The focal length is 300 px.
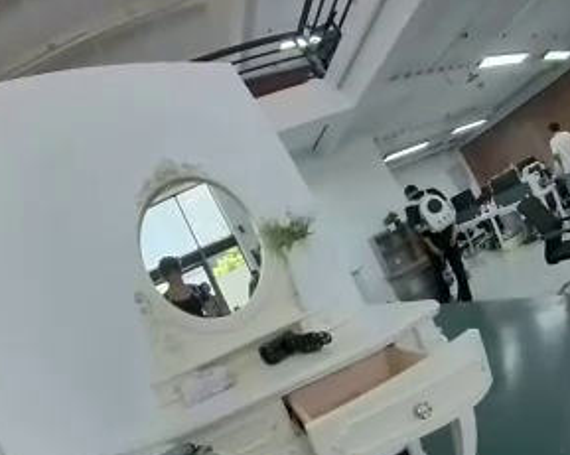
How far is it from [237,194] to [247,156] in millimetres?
178

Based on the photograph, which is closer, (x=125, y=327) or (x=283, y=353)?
(x=283, y=353)

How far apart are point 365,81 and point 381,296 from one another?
2.638m

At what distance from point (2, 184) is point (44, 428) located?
1.085 meters

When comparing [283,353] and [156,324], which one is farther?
[156,324]

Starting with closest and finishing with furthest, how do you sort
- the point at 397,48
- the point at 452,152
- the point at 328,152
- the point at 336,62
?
the point at 397,48, the point at 336,62, the point at 328,152, the point at 452,152

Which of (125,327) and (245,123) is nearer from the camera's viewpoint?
(125,327)

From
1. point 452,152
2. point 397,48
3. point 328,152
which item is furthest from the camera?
point 452,152

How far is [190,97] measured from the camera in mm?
1254

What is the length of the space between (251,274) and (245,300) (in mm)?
99

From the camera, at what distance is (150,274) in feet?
3.276

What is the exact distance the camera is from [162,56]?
4.271 m

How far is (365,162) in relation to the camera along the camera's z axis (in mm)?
4673

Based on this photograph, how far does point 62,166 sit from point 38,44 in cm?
454.3

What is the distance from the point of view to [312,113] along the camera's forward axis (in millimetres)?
3255

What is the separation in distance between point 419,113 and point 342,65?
2274 mm

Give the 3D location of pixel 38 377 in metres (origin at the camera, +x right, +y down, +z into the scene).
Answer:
(-0.918, 0.547, 0.769)

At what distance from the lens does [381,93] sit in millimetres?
3599

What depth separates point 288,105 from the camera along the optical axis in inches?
127.21

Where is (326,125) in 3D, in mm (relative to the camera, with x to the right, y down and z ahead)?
(511, -1213, 3664)

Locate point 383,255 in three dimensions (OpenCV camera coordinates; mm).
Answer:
(1349, 345, 4162)

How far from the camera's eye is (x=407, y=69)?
342.0cm

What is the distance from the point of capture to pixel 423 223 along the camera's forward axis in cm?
370.3
